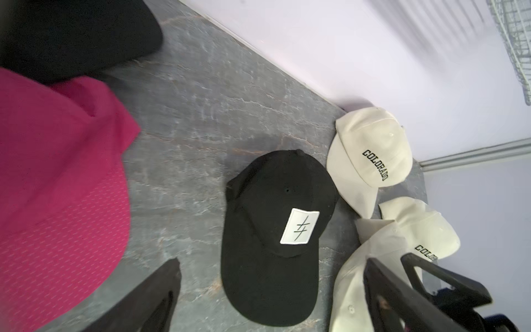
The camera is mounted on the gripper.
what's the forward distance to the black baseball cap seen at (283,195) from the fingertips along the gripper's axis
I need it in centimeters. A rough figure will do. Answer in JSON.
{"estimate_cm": 13}
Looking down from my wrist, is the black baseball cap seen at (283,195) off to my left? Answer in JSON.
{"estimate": false}
